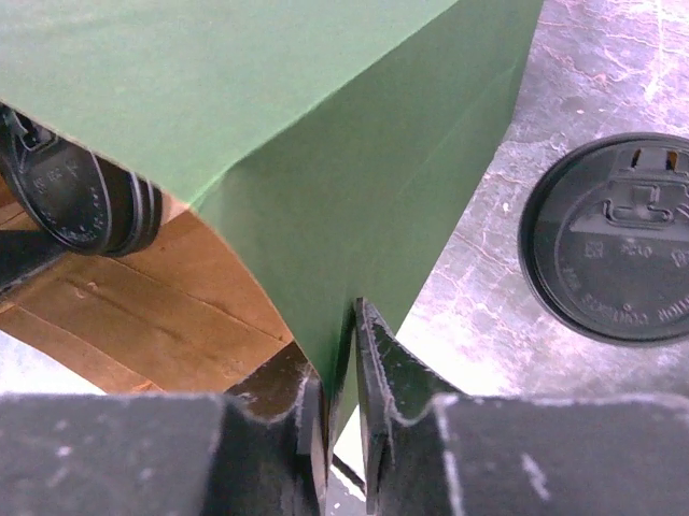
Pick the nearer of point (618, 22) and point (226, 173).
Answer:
point (226, 173)
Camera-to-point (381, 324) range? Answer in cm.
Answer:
12.0 centimetres
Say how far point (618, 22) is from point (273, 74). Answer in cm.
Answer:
28.6 centimetres
